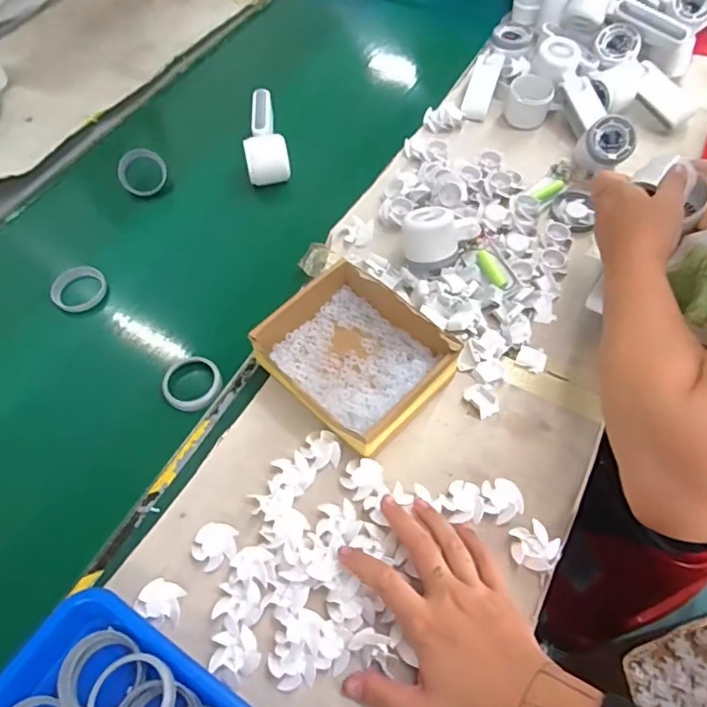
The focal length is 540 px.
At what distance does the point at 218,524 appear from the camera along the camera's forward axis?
1.558 feet

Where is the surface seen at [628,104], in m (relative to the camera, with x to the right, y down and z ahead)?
(0.393, -0.356, 0.771)

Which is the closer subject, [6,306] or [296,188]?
[6,306]

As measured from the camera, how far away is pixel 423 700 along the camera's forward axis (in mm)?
386

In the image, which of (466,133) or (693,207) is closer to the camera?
(693,207)

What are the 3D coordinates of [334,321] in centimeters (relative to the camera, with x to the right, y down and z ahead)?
(-2.0, -3.5, 58.9)

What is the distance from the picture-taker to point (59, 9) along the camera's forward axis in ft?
3.518

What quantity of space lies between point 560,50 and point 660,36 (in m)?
0.144

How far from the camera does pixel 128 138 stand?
811mm

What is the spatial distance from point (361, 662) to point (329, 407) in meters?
0.218

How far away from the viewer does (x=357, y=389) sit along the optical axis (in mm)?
542

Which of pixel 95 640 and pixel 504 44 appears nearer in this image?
pixel 95 640

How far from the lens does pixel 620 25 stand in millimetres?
776

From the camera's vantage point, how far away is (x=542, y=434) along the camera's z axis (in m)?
0.517

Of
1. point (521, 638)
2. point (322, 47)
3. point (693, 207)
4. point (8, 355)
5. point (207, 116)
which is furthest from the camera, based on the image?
point (322, 47)

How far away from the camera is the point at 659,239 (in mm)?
445

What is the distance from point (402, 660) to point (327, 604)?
71 mm

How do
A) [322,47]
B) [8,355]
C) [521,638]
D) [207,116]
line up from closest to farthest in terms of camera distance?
[521,638]
[8,355]
[207,116]
[322,47]

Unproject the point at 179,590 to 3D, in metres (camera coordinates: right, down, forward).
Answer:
(-0.145, 0.198, 0.450)

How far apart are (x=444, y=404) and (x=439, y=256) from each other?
172mm

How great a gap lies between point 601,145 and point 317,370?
0.468 m

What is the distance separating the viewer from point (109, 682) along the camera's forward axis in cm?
41.2

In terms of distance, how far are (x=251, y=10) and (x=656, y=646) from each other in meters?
1.510
